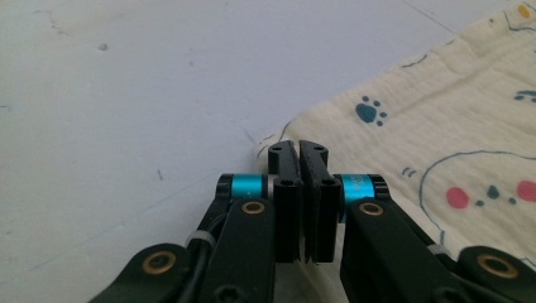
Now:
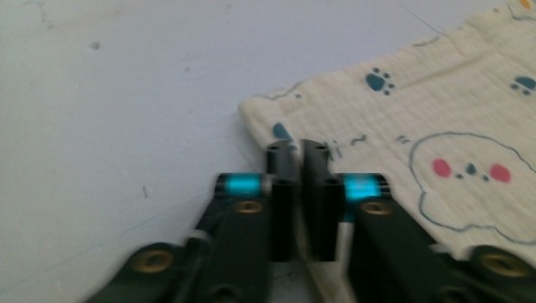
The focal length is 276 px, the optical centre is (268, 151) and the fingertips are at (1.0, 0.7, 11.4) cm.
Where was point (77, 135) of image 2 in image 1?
[93, 128]
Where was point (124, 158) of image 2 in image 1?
[138, 146]
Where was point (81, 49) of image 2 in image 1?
[90, 51]
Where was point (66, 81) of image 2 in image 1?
[79, 81]
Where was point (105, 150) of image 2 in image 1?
[120, 140]
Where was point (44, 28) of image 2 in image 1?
[55, 34]
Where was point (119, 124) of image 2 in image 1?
[131, 116]
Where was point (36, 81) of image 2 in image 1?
[51, 82]
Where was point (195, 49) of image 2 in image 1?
[197, 45]
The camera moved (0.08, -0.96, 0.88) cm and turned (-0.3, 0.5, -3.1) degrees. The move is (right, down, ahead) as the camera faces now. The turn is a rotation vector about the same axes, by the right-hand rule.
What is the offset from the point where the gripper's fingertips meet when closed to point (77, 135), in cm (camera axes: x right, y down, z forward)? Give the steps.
In image 1: (93, 128)
Lens distortion: small
Corrected for the turn = (93, 128) rotated by (0.3, -0.5, 3.1) degrees = (91, 117)
Parallax in y = 117 - 135 = -18 px
Pixels from centre = 117 - 151 = -34 px
Depth = (focal length * move down - pixels from centre * move ahead) / parallax = (276 * (-0.96) - (-34) * 0.88) / (-18) = (-264.96 - (-29.92)) / (-18) = -235.04 / (-18) = 13.1 cm
Right of the camera = (x - centre x) * depth / focal length = (77 - 268) * 13.1 / 276 = -9.1 cm
Down from the camera = (y - centre y) * depth / focal length = (135 - 151) * 13.1 / 276 = -0.8 cm
Offset = (right, down, depth) - fingertips = (-9.1, -0.8, 13.1) - (1.0, 0.7, 11.4) = (-10.1, -1.5, 1.7) cm
Between the fingers? no
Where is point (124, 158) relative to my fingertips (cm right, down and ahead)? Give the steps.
In image 1: (138, 146)
Lens distortion: small
Corrected for the turn = (138, 146) rotated by (0.3, -0.5, 3.1) degrees = (136, 137)
Parallax in y = 137 - 158 = -21 px
Pixels from centre = 137 - 151 = -14 px
Depth = (focal length * move down - pixels from centre * move ahead) / parallax = (276 * (-0.96) - (-14) * 0.88) / (-21) = (-264.96 - (-12.32)) / (-21) = -252.64 / (-21) = 12.0 cm
Right of the camera = (x - centre x) * depth / focal length = (124 - 268) * 12.0 / 276 = -6.3 cm
Down from the camera = (y - centre y) * depth / focal length = (158 - 151) * 12.0 / 276 = 0.3 cm
Offset = (right, down, depth) - fingertips = (-6.3, 0.3, 12.0) - (1.0, 0.7, 11.4) = (-7.3, -0.4, 0.6) cm
Between the fingers? no
